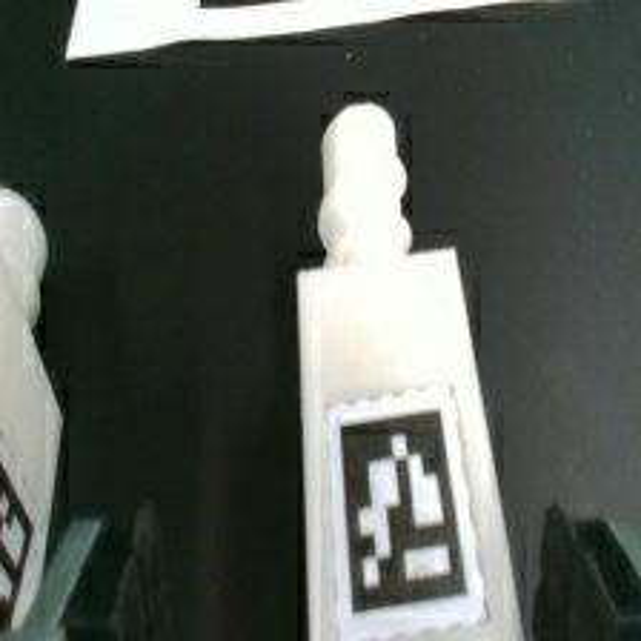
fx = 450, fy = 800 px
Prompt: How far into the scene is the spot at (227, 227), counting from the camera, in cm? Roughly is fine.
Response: 15cm

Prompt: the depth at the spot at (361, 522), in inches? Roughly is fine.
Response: 3in

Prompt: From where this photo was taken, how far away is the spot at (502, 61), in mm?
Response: 170mm

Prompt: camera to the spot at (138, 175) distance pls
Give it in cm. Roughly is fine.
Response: 16cm

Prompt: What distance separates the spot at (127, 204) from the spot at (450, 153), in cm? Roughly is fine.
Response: 11cm

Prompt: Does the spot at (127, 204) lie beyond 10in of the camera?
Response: nope

